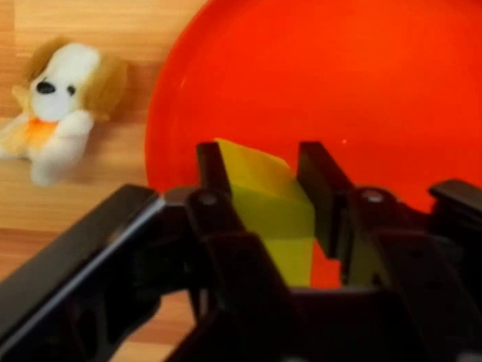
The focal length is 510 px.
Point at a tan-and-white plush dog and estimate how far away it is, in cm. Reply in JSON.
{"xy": [56, 107], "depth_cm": 22.0}
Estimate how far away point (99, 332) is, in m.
0.10
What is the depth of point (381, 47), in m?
0.23
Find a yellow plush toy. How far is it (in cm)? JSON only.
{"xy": [270, 209], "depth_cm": 15.5}
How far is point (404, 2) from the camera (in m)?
0.22
